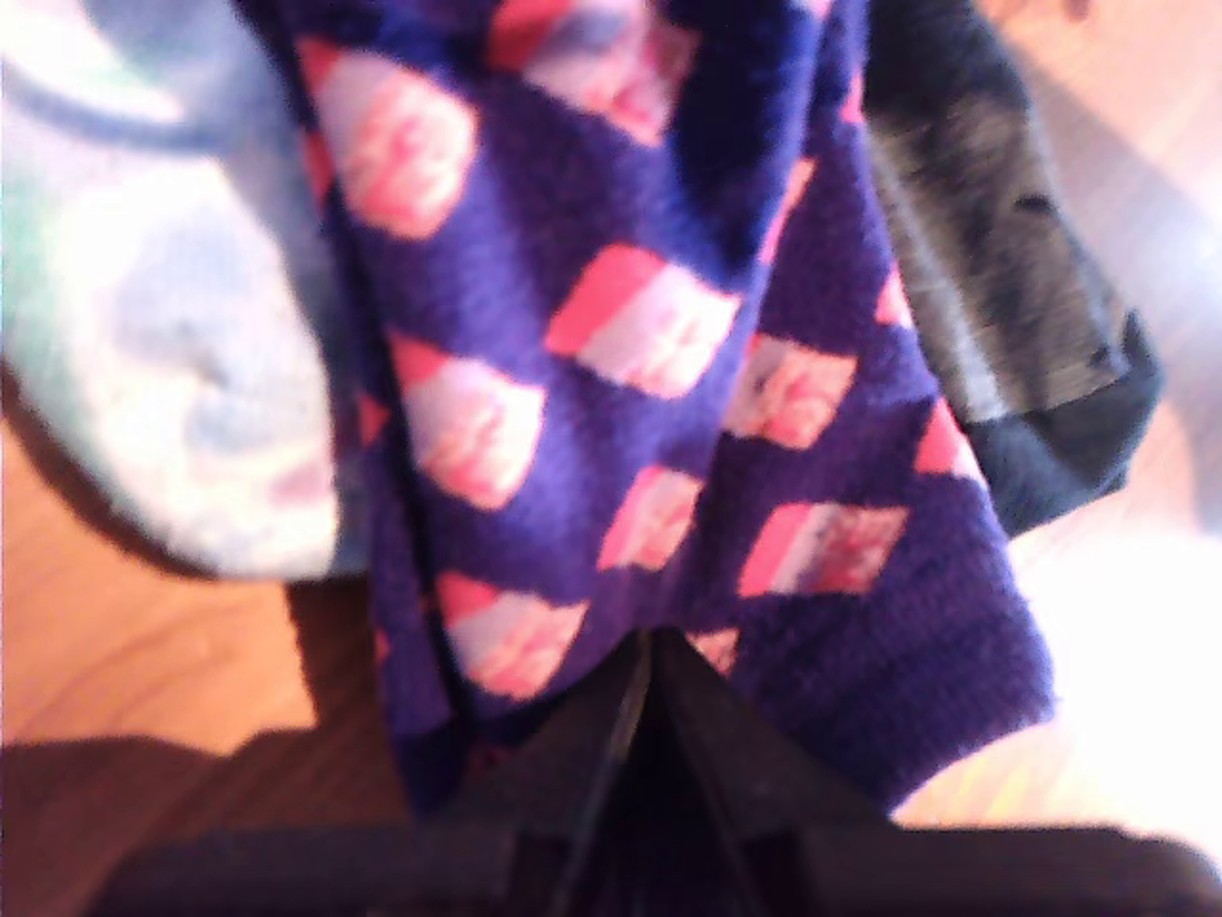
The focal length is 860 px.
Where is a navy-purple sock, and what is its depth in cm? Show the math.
Location: (631, 383)
Opposite edges: (366, 443), (912, 333)
Span in pixels = √((912 - 366)² + (443 - 333)²) = 557 px
True span ≈ 7.6 cm
Distance from the camera = focal length · true span / span in pixels = 860 · 7.6 / 557 = 11.7 cm
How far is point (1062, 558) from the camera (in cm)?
19.7
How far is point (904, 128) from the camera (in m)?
0.150
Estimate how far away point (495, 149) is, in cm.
10.7
